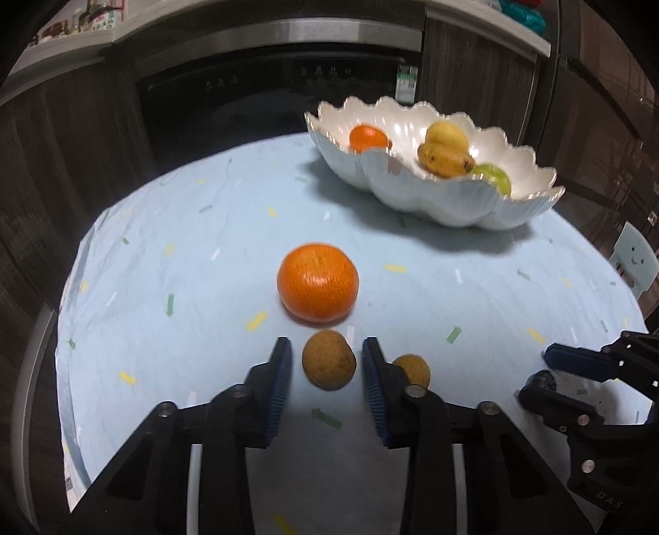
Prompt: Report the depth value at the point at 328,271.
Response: Roughly 5.0 in

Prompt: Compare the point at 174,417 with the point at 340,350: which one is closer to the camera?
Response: The point at 174,417

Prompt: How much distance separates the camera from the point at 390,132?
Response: Roughly 12.0 in

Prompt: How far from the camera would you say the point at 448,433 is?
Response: Roughly 2.2 in

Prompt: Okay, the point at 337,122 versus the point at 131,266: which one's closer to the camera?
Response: The point at 131,266

